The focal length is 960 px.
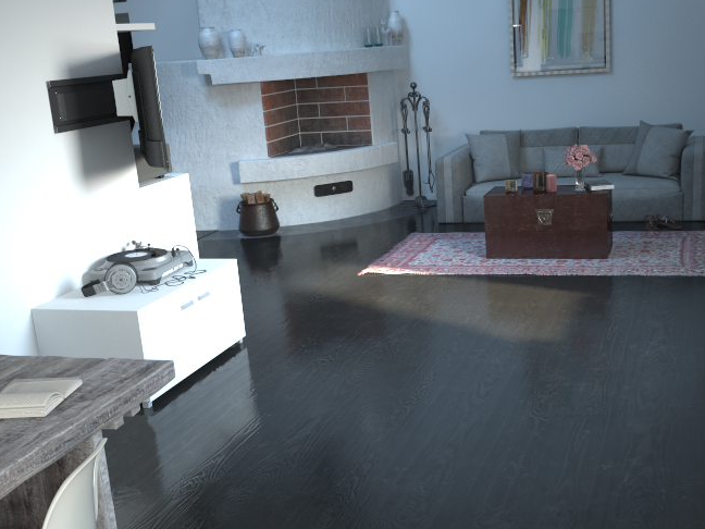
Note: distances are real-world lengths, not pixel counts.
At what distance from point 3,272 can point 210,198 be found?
4.71 metres

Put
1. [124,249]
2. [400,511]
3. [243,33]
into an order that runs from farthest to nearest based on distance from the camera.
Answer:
[243,33], [124,249], [400,511]

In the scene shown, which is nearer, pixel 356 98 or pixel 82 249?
pixel 82 249

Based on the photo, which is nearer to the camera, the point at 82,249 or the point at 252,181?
the point at 82,249

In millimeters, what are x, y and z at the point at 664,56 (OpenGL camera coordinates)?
(2957, 1978, -9069)

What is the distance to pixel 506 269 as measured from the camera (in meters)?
6.97

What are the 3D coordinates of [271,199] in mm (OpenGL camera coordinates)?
(-752, 601, -9105)

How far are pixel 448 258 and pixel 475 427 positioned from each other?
10.9ft

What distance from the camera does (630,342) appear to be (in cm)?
518

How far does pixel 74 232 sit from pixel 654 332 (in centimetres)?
321

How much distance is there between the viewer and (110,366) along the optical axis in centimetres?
300

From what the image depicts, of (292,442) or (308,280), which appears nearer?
(292,442)

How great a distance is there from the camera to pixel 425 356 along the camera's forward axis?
5.25 m

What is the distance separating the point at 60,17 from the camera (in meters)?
5.16

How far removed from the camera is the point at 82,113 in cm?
529

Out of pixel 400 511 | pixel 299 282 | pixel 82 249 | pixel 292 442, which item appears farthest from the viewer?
pixel 299 282

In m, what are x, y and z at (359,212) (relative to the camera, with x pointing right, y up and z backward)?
(0.07, 0.51, -9.67)

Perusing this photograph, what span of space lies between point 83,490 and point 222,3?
731 cm

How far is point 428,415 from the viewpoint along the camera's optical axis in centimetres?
443

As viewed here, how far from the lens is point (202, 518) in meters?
3.64

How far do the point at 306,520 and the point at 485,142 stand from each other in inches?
234

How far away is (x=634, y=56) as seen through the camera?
9162 millimetres

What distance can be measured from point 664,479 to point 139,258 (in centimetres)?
301
